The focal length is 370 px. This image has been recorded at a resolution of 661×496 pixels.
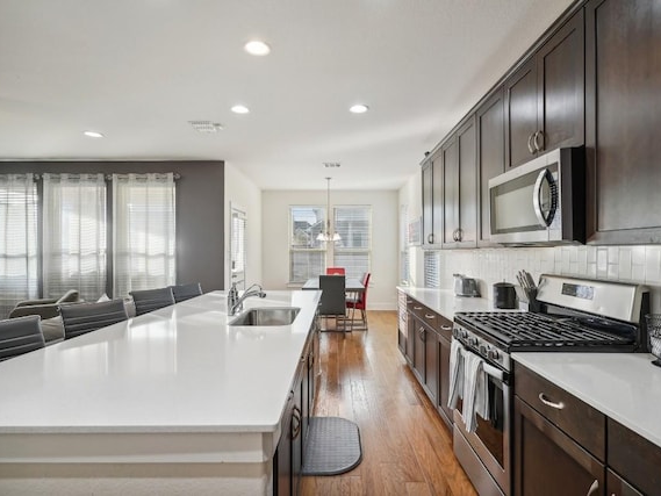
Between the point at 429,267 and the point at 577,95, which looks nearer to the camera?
the point at 577,95

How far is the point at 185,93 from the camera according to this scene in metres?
2.92

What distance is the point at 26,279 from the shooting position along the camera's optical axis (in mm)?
5110

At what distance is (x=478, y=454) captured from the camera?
6.32 ft

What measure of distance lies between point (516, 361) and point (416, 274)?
484cm

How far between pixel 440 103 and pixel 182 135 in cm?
268

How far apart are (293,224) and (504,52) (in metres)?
6.01

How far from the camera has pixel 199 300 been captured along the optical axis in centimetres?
332

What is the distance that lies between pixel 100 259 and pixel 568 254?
5.40m

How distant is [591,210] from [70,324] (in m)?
2.72

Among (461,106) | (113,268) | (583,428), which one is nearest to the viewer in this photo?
(583,428)

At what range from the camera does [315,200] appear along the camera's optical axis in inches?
310

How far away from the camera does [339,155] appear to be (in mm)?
4877

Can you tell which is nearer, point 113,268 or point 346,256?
point 113,268

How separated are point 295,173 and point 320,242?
2091 mm

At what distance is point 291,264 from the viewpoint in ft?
25.9

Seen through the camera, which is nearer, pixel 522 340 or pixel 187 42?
pixel 522 340

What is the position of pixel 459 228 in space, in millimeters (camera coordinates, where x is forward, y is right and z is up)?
(3015, 1060, 162)

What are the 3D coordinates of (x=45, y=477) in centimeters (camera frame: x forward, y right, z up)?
(102, -76, -62)

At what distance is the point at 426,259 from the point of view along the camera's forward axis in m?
5.74

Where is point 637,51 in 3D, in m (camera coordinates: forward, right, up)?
(1.21, 1.02, 0.66)

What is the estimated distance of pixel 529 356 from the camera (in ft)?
4.86

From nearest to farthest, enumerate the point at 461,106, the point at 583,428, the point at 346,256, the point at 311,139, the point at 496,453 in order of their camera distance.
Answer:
the point at 583,428, the point at 496,453, the point at 461,106, the point at 311,139, the point at 346,256
